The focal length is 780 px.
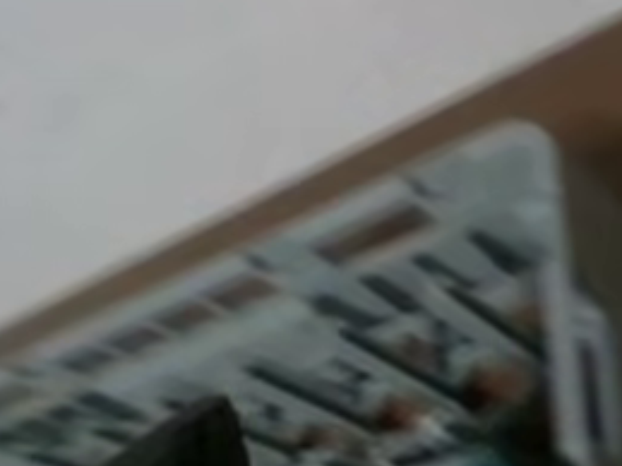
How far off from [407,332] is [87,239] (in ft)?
1.162

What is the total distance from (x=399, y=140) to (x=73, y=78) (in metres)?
0.207

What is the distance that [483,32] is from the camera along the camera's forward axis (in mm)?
448

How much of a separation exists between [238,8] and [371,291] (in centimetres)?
18.8

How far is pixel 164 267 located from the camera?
649 mm

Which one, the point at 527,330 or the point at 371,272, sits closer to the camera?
the point at 527,330

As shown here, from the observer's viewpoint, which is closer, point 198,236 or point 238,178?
point 238,178

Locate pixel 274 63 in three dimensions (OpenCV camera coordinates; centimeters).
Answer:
(-2.1, -10.5, 49.2)

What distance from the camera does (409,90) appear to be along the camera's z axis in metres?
0.495

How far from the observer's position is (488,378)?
359mm

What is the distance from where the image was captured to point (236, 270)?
1.269 feet

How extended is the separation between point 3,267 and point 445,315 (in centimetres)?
46.1

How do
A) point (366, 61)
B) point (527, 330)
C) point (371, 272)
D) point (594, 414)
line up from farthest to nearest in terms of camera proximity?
point (366, 61) > point (371, 272) > point (527, 330) > point (594, 414)

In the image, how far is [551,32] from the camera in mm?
441

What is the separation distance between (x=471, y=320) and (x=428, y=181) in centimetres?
8.4

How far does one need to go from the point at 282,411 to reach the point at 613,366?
232 mm

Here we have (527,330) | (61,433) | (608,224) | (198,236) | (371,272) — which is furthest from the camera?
(198,236)

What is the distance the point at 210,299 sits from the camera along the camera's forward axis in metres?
0.413

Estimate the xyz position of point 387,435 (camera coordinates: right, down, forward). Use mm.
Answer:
(38, 96, 384)

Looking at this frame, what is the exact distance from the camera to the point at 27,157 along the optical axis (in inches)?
23.55

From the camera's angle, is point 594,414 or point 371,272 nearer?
point 594,414

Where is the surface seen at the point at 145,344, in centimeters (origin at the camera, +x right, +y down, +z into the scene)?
(-8.5, 5.8, 45.8)

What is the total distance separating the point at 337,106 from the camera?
1.695 feet
